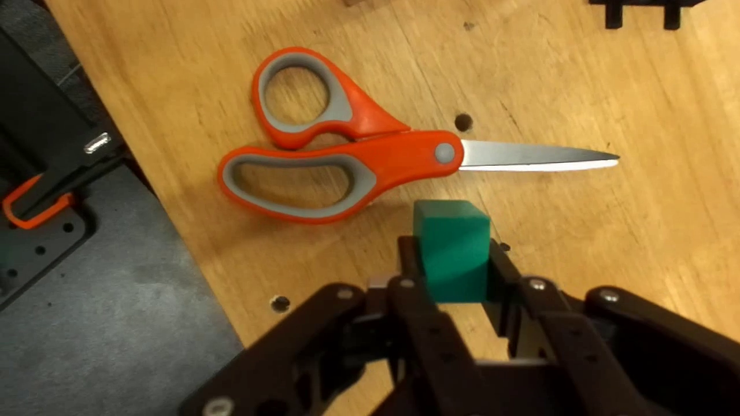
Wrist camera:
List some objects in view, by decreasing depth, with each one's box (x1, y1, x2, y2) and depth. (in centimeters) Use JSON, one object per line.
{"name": "black plastic part", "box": [0, 29, 127, 220], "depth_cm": 31.2}
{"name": "black orange clamp", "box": [2, 119, 127, 229], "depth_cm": 27.8}
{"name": "orange scissors", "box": [217, 47, 619, 224], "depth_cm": 20.1}

